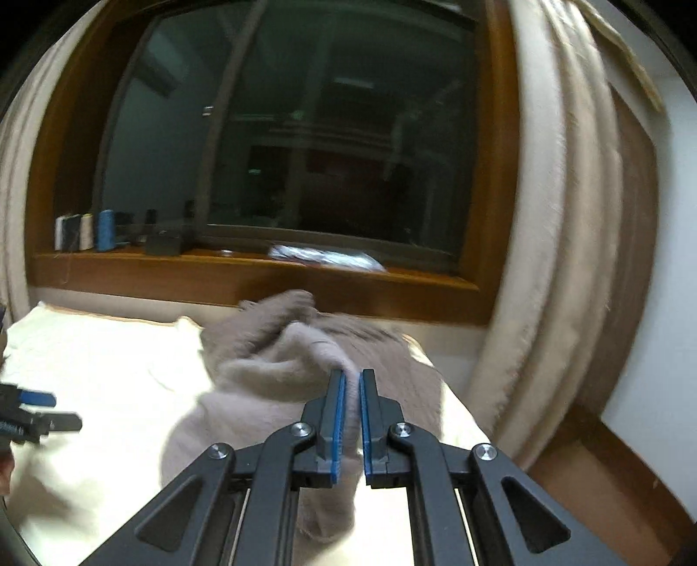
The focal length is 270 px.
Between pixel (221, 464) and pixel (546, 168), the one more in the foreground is pixel (221, 464).
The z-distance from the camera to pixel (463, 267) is 64 centimeters.
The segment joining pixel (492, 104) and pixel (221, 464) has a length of 82 centimeters.
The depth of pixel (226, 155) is 53 centimeters.
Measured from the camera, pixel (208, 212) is 56 centimeters away.
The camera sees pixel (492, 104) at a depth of 48 centimeters.
